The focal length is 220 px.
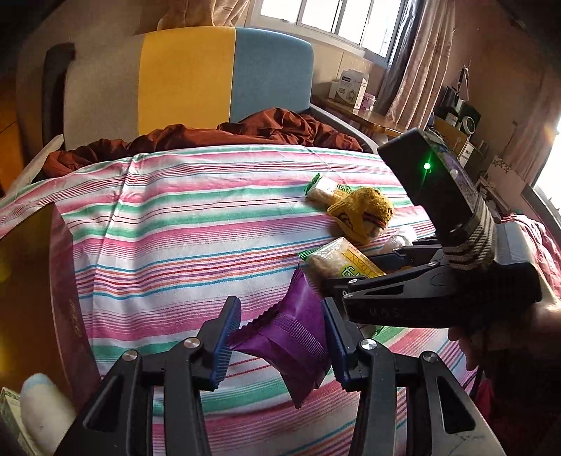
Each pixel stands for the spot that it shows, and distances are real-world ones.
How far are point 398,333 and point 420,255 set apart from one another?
78mm

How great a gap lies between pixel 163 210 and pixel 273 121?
42.7 cm

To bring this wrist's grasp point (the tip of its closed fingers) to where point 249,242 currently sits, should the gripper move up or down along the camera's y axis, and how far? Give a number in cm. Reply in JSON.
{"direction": "up", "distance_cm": 3.7}

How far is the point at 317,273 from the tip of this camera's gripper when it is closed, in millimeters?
81

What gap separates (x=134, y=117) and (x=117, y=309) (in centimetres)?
82.2

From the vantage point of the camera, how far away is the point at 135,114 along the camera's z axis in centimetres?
57.8

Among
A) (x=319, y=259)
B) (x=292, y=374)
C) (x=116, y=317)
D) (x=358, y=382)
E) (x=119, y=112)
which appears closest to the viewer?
(x=358, y=382)

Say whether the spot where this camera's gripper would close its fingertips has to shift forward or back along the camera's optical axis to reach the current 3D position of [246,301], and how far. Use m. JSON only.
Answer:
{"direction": "forward", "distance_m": 0.043}

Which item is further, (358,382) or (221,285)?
(221,285)

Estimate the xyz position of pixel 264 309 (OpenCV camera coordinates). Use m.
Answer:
(-0.012, 0.053, 0.173)

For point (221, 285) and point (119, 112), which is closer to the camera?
point (221, 285)

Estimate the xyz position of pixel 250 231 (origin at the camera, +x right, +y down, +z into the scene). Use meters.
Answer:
(-0.030, -0.015, 0.230)

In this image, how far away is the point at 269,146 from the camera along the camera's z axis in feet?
1.290

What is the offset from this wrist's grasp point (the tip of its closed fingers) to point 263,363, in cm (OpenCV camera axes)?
(-1.1, 5.1, 1.0)

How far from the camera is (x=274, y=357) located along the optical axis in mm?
85

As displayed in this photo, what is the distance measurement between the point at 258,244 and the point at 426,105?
1791mm

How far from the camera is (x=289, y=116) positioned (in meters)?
0.545

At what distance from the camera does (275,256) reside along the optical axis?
8.38 inches

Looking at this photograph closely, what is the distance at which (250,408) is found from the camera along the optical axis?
11.4cm

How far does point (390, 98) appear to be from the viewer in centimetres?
119.9

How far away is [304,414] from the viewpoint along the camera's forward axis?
116 mm

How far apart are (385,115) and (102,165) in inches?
66.56

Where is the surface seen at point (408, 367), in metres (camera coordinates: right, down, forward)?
(0.050, 0.047, 0.062)

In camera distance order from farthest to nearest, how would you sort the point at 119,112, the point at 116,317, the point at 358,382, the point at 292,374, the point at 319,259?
the point at 119,112 > the point at 319,259 > the point at 116,317 > the point at 292,374 > the point at 358,382

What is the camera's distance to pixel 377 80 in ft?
3.697

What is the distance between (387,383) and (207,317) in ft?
0.456

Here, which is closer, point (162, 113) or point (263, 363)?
point (263, 363)
